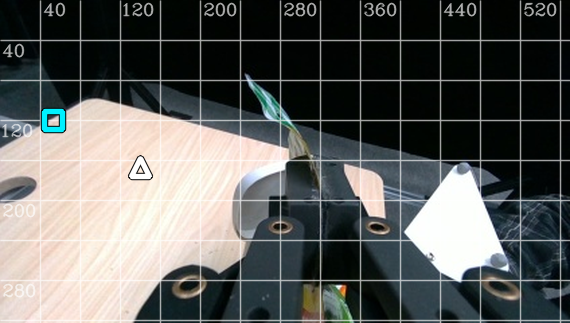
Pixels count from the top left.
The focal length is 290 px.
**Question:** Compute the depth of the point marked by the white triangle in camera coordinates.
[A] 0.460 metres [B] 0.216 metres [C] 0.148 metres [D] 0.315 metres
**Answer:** A

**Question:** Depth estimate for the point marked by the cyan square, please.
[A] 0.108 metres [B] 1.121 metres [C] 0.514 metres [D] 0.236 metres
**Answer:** C

